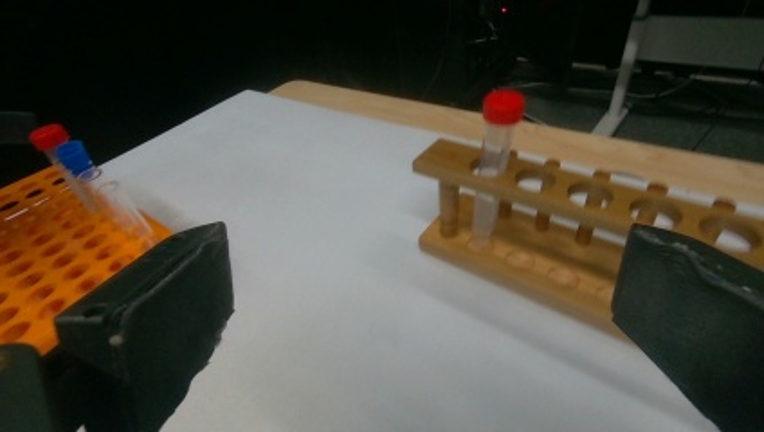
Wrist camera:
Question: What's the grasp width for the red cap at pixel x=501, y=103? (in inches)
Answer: Around 0.8 in, I'd say.

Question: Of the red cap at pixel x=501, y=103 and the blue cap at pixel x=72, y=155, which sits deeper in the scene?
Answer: Probably the blue cap.

